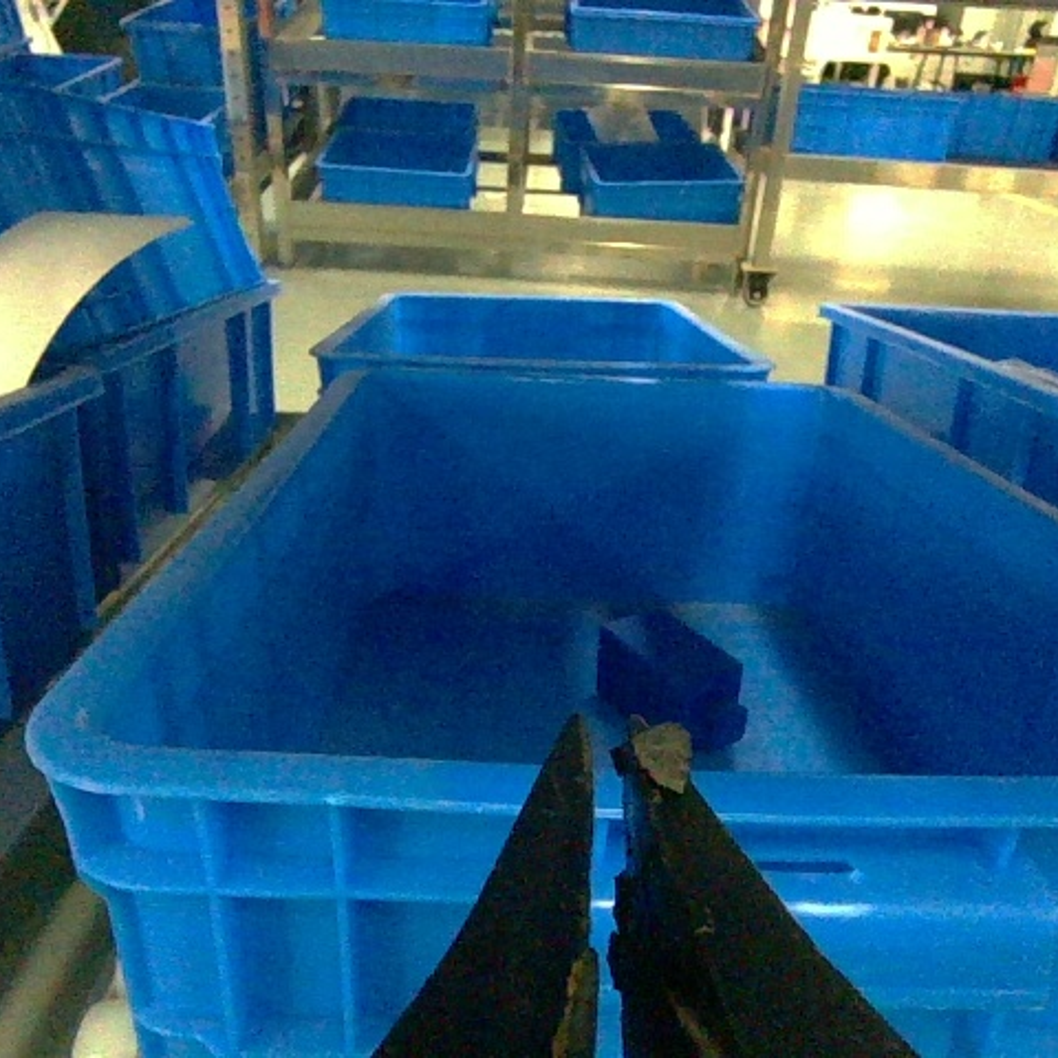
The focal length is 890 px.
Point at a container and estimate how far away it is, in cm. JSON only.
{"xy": [472, 331], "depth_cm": 99.5}
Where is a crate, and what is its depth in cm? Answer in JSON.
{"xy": [1026, 721], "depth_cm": 35.2}
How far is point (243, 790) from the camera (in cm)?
16.7
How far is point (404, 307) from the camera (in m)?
0.981
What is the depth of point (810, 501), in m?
0.575
